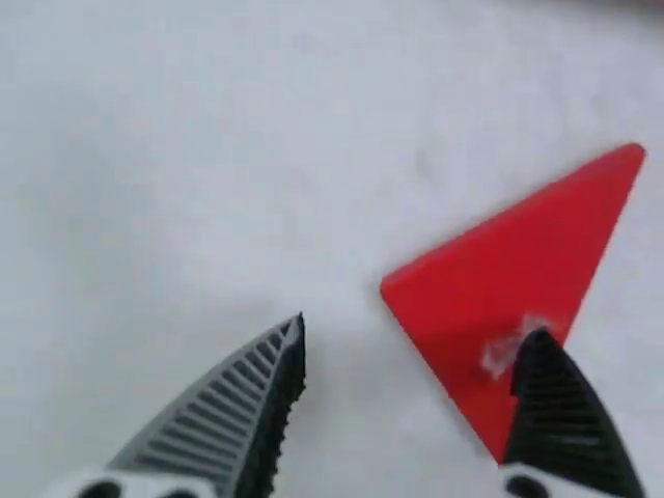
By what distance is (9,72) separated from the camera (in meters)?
0.12

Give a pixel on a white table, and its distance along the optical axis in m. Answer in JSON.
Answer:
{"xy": [198, 145], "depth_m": 0.122}

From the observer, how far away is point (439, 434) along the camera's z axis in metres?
0.14

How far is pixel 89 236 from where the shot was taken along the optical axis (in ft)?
0.45

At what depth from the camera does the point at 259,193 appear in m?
0.12

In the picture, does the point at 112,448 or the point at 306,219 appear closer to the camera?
the point at 306,219

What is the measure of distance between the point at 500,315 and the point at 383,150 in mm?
52

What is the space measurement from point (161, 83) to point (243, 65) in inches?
0.86

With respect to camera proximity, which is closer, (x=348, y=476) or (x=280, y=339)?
(x=280, y=339)

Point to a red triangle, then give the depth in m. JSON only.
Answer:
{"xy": [519, 250], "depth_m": 0.115}

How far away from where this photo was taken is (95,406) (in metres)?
0.16

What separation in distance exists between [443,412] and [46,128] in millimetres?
137

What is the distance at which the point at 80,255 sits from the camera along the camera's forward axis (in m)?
0.14

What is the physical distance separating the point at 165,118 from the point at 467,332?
9.6cm

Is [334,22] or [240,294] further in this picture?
[240,294]

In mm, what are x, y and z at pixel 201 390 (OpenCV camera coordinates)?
(-26, 29, 96)

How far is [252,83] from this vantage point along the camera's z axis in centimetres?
11.5

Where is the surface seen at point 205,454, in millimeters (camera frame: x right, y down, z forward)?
(-22, 36, 83)

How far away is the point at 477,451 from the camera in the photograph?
14.4 centimetres
